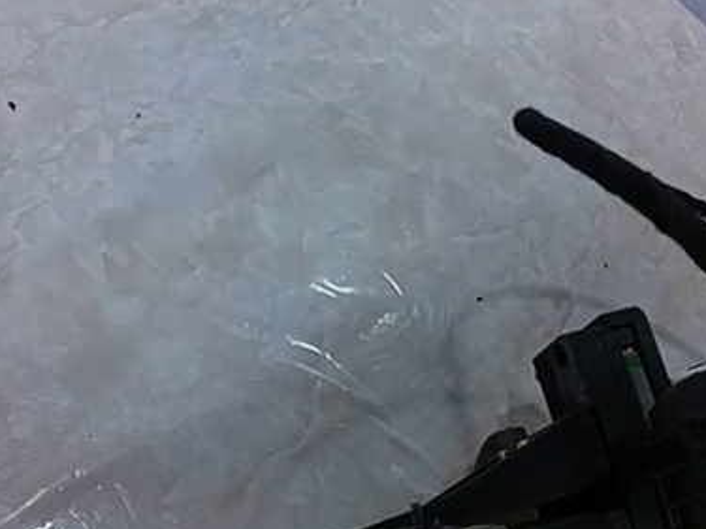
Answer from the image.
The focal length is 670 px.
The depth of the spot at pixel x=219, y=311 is 27 cm.
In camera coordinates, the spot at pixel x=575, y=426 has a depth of 17 cm.
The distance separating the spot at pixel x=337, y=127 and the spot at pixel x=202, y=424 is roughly 17 cm.
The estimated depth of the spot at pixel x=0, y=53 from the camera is 30 cm.
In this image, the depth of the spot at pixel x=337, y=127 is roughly 33 cm.
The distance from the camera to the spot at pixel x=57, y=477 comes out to 22 cm.
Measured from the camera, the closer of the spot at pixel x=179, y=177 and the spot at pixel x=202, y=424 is the spot at pixel x=202, y=424.
